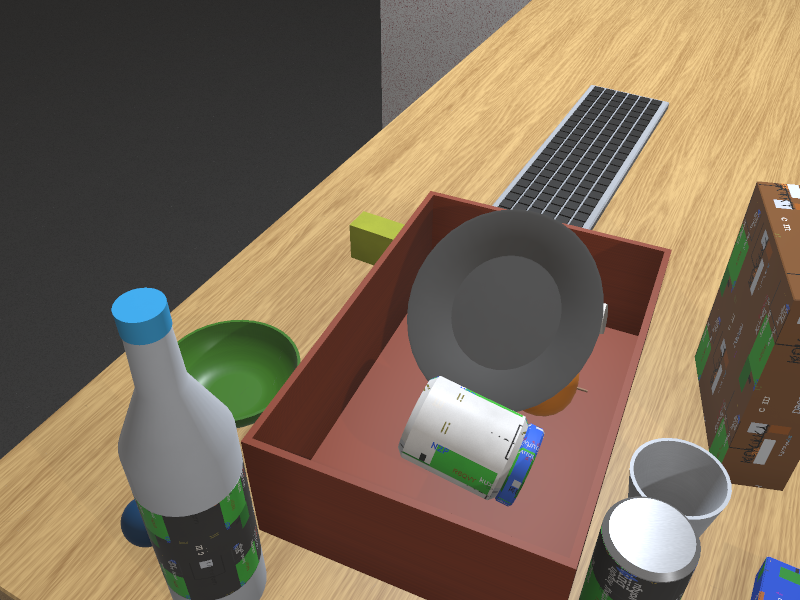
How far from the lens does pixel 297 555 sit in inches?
25.69

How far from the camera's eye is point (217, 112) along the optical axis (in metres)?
3.146

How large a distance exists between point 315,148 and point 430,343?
2281mm

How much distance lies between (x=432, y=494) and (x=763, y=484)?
29.8 centimetres

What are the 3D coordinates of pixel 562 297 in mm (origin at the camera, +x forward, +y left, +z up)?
(716, -150, 2)

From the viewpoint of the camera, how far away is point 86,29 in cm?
378.4

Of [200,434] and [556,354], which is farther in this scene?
[556,354]

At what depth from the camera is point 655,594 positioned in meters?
0.519

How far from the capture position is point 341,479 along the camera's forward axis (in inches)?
22.28

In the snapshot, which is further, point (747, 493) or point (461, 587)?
point (747, 493)

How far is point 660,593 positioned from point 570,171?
677 millimetres

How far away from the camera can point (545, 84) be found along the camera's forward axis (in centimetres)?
132.0

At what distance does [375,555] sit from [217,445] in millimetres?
188

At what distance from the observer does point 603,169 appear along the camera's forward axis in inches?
42.73

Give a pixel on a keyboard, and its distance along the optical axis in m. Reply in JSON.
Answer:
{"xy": [585, 157], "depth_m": 1.108}

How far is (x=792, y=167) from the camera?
1120 millimetres

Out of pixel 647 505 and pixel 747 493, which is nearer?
pixel 647 505

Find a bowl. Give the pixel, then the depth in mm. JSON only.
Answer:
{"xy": [240, 364], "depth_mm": 812}

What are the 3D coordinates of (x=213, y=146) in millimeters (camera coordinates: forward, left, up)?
(2942, 706, 581)
